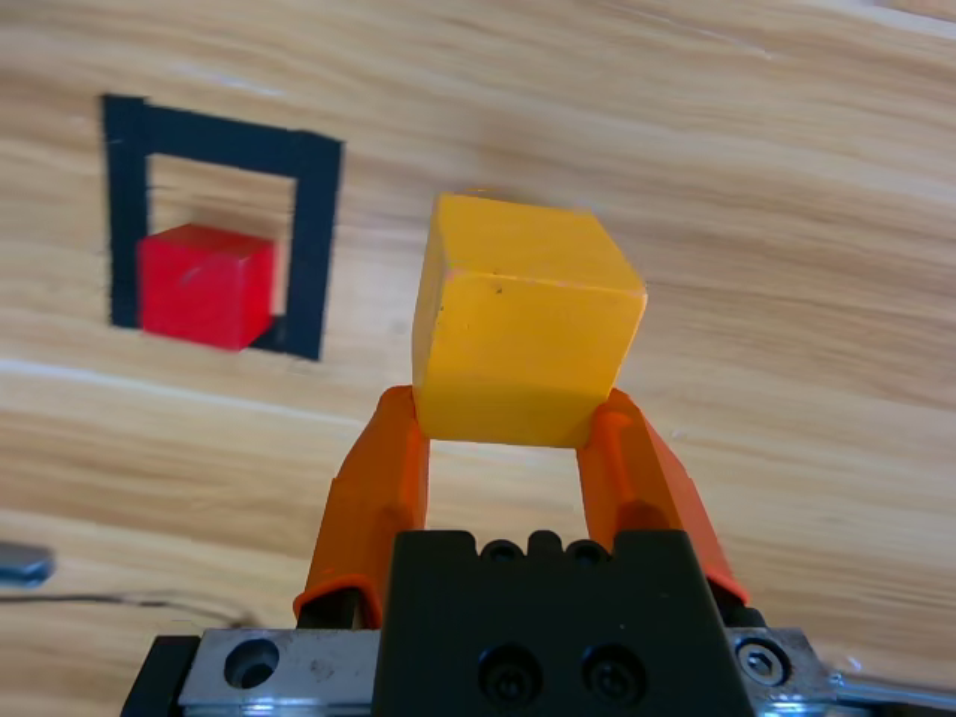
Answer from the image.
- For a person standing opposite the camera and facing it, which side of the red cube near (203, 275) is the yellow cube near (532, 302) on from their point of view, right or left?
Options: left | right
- left
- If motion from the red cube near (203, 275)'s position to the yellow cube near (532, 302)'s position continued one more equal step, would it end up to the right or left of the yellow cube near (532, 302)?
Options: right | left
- right
